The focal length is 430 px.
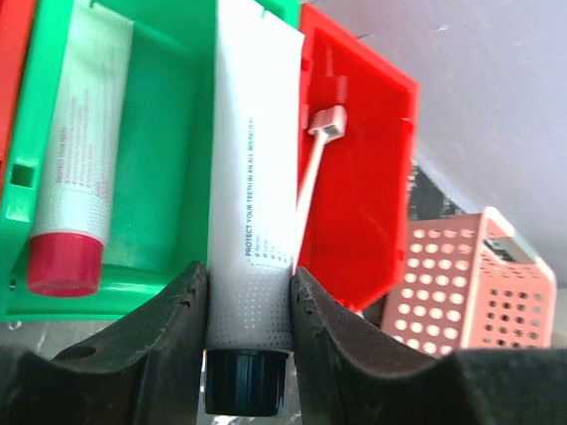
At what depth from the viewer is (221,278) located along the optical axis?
0.137 meters

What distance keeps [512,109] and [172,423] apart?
15.42 inches

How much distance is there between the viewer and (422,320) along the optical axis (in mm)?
377

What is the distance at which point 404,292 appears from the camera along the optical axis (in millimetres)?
402

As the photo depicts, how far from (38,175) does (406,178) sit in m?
0.232

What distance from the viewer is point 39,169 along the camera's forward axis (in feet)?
0.462

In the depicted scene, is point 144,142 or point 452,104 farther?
point 452,104

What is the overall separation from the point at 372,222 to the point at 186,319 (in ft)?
0.735

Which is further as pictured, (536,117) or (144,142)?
(536,117)

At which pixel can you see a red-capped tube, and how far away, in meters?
(75,170), 0.165 meters

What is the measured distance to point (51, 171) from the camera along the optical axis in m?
0.161

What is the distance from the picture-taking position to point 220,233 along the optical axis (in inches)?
5.62

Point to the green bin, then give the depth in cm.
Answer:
(160,190), 25.3 cm

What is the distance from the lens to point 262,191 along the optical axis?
0.148 m

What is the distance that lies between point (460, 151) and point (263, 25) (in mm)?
333

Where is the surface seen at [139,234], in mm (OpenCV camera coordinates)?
(-83, 13, 242)

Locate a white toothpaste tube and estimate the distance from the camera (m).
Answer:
(254,170), 0.151 m

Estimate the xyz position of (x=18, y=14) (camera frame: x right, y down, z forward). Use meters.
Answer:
(-0.088, -0.066, 0.136)

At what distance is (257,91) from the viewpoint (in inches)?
6.47

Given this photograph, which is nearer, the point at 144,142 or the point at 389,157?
the point at 144,142
